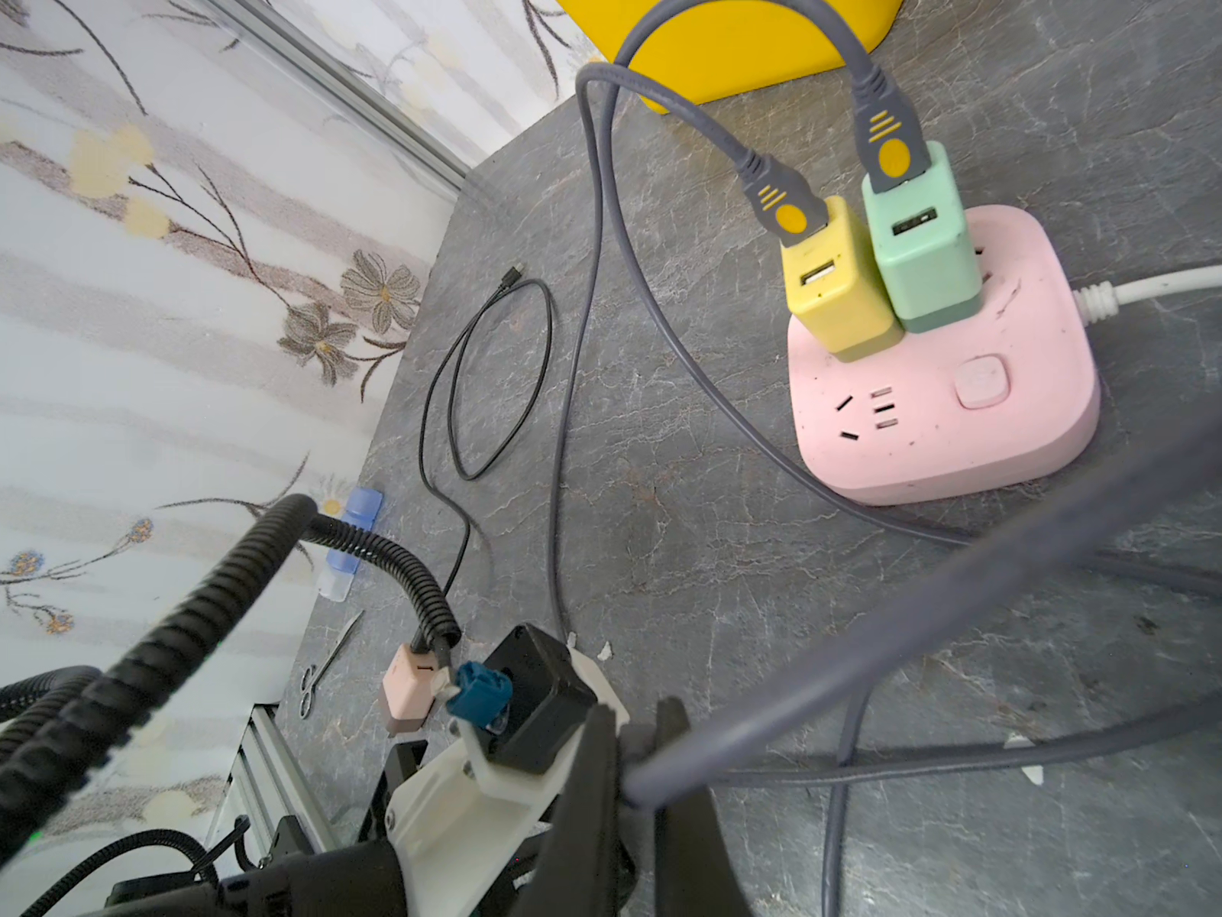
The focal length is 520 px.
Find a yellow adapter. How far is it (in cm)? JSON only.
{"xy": [829, 265], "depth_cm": 17.9}
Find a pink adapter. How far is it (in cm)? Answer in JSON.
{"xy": [971, 409], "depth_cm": 17.3}
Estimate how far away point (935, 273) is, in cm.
16.5
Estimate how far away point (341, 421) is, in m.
0.705
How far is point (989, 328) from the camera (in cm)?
17.7
